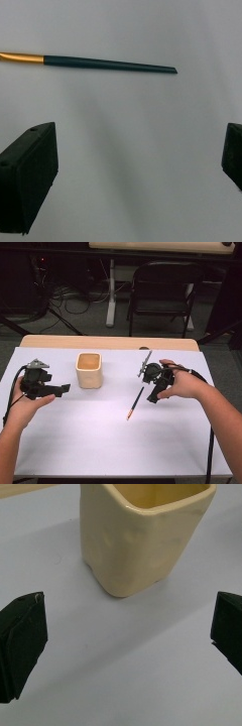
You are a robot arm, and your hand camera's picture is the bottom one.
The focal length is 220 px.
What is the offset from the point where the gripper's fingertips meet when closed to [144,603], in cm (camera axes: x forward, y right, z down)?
(12.7, 2.3, 0.3)

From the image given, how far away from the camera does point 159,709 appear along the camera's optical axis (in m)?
0.19

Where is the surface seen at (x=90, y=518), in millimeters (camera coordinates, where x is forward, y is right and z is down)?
(181, -26, -72)

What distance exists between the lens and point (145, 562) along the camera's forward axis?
180 millimetres

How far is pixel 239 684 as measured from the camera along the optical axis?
20.8 centimetres

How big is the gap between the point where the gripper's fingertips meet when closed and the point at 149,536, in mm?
64

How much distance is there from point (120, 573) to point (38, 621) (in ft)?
0.36

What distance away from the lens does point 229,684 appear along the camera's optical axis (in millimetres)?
206

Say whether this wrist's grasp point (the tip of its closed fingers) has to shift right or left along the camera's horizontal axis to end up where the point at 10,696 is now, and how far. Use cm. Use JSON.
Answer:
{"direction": "left", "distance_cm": 3.9}

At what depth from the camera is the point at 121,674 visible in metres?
0.20

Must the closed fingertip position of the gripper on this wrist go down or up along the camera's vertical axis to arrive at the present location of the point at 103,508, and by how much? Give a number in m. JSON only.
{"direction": "up", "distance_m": 0.064}

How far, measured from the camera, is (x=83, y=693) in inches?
7.18

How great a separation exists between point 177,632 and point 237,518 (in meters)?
0.22

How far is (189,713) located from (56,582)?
0.583 ft

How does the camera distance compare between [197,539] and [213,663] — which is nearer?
[213,663]

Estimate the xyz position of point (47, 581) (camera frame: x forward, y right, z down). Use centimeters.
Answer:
(23.0, -7.8, -2.5)

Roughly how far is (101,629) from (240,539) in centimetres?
23.9

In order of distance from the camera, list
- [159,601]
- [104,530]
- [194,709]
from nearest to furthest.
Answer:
1. [104,530]
2. [194,709]
3. [159,601]

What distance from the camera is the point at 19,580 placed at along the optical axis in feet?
0.74

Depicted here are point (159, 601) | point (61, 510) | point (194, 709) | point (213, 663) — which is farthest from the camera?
point (61, 510)

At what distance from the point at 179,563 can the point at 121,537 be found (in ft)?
0.44

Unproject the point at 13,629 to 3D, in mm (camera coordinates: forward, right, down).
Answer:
(71, -36, 8)

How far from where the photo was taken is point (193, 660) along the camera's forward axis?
0.21 meters

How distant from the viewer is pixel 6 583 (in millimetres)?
222

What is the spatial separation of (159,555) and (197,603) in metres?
0.09

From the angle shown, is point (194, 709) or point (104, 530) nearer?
point (104, 530)

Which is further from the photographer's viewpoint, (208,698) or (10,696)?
(208,698)
